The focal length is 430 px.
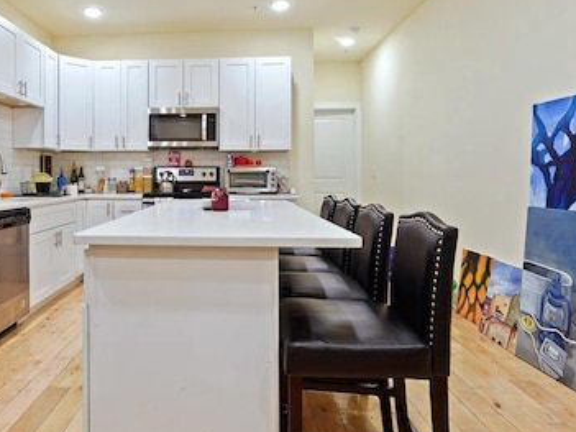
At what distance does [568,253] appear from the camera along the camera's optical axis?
2.64 m

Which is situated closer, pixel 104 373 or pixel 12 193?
pixel 104 373

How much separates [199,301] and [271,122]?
3.41 metres

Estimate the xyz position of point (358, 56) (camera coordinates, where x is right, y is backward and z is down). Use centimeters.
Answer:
(95, -628, -231)

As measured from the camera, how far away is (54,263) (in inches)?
131

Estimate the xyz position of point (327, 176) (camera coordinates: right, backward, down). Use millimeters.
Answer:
(524, -6764, -632)

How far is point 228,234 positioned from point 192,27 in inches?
153

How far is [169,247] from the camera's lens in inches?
53.3

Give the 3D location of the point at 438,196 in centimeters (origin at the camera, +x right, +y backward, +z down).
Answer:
(128, -418, -21)

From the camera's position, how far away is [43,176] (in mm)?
3796

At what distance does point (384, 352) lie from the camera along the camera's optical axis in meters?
1.39

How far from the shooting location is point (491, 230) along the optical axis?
3389 millimetres

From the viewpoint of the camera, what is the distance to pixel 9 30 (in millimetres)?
3014

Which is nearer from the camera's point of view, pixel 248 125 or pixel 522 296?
pixel 522 296

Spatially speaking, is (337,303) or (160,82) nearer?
(337,303)

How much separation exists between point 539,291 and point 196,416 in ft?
7.28

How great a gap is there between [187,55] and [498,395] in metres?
4.09

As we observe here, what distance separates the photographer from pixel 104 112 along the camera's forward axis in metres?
4.28

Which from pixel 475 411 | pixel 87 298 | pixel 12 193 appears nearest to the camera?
pixel 87 298

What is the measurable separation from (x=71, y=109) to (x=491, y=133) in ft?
12.5

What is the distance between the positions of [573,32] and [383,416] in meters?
2.26

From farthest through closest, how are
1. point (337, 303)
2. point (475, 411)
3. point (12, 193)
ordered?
point (12, 193), point (475, 411), point (337, 303)

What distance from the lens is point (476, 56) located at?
350 centimetres
